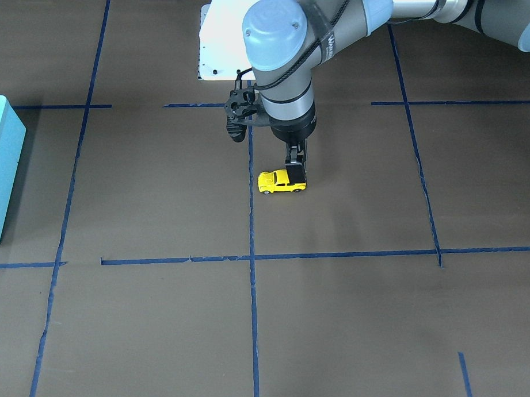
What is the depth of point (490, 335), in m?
0.786
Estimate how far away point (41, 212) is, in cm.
85.5
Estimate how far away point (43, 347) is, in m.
0.746
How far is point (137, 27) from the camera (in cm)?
108.2
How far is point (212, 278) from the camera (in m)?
0.812
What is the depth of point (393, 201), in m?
0.905
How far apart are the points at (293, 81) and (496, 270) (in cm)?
63.4
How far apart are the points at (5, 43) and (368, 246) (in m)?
1.059
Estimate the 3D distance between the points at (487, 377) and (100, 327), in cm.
74.5
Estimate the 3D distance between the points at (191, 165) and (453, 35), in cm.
82.6
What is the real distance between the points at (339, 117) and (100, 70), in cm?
62.1
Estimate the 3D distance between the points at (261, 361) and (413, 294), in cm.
33.6
